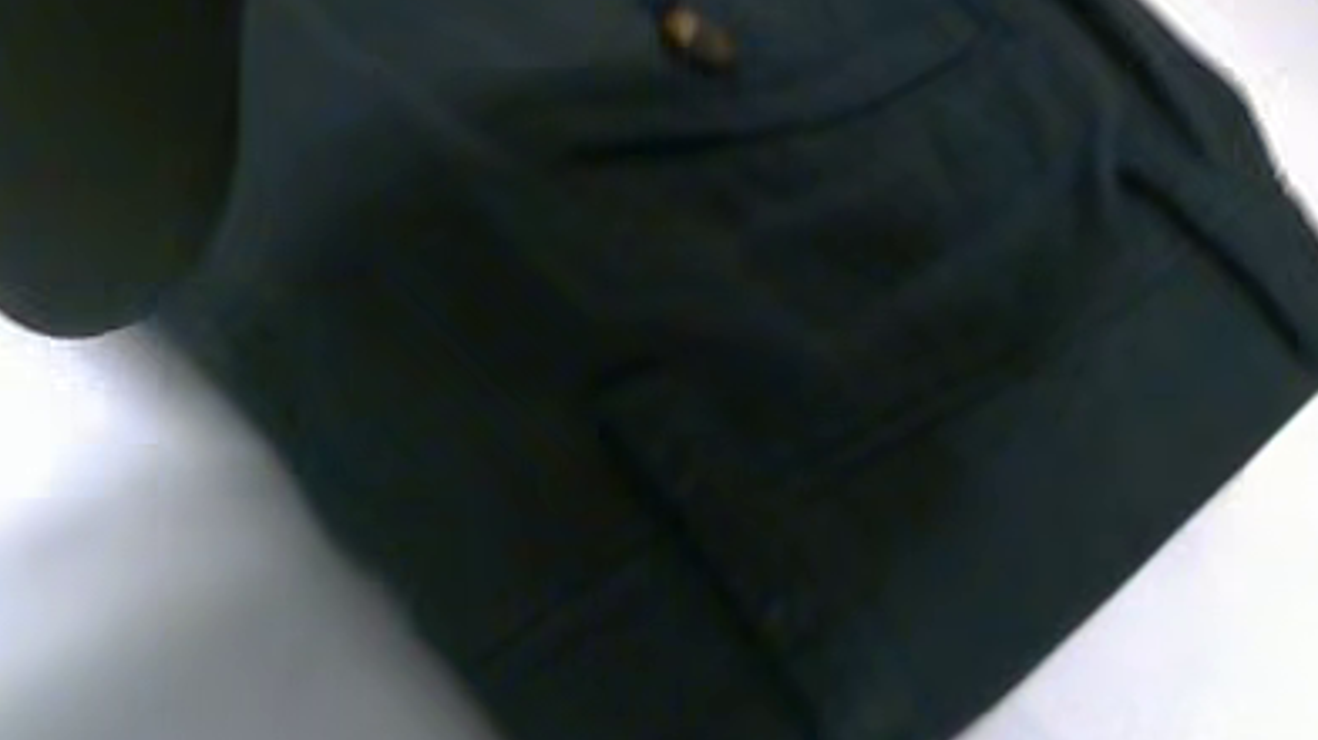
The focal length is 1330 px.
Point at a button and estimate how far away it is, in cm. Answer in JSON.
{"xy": [694, 42], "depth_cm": 24.3}
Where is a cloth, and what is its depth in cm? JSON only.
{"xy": [748, 277], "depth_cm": 20.7}
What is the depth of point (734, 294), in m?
0.203
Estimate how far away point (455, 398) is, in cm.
17.6
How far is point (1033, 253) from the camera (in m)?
0.234
